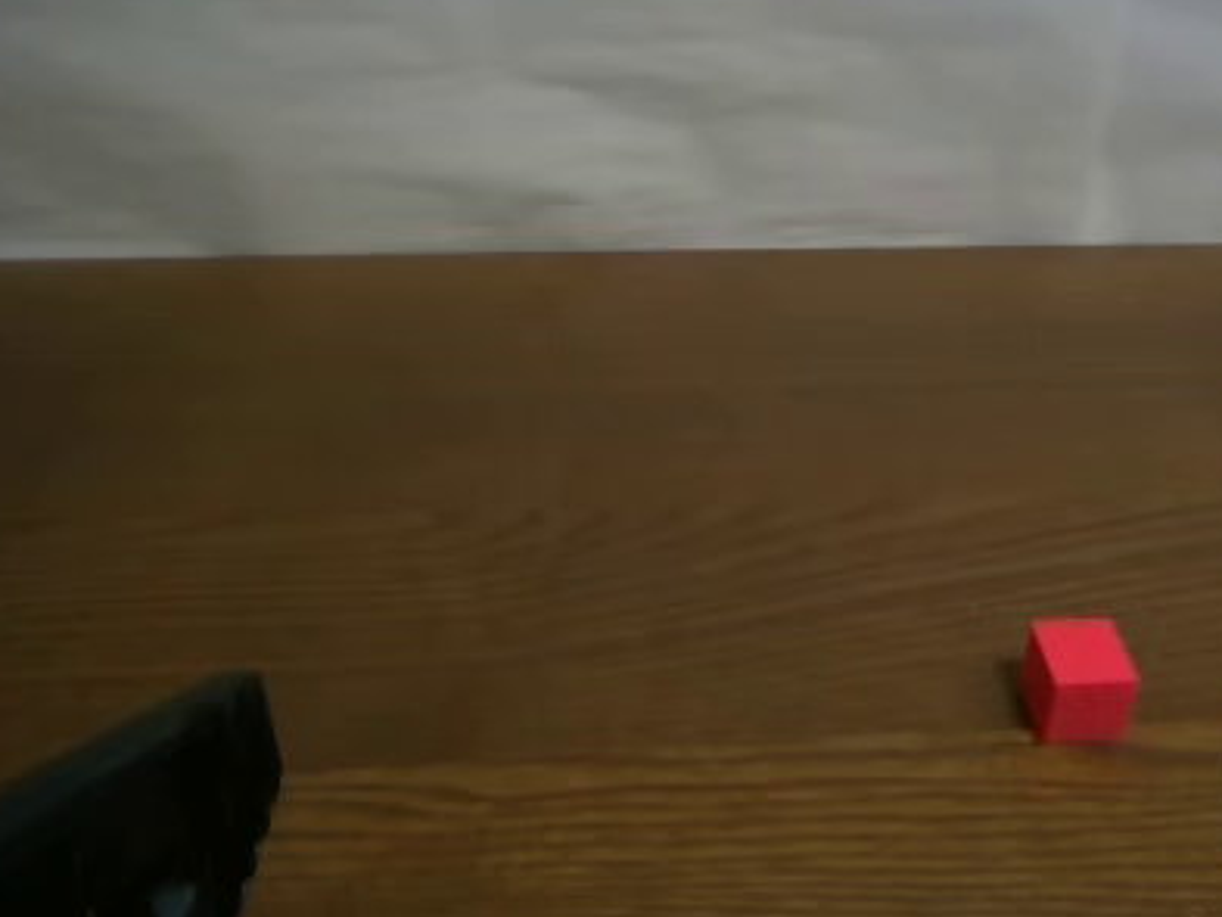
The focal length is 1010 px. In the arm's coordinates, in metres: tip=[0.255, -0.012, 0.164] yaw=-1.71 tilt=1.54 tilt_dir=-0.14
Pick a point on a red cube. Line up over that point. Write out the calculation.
Red cube: pixel (1083, 682)
Where the gripper would land: below the picture
Offset right in the picture: about 0.094 m
Offset up in the picture: about 0.158 m
Picture right, in the arm's axes = (cos(yaw), sin(yaw)) = (cos(-1.71), sin(-1.71)) = (-0.139, -0.990)
Picture up, in the arm's axes = (-sin(yaw), cos(yaw)) = (0.990, -0.139)
Move = offset right * picture right + offset up * picture up = 0.094 * (-0.139, -0.990) + 0.158 * (0.990, -0.139) = (0.143, -0.115) m
New position = tip + move = (0.255, -0.012) + (0.143, -0.115) = (0.398, -0.127) m
Length of the move = sqrt(0.143^2 + (-0.115)^2) = 0.184 m
Lined up before the move (within 0.02 m)? 0.184 >= 0.02, so no
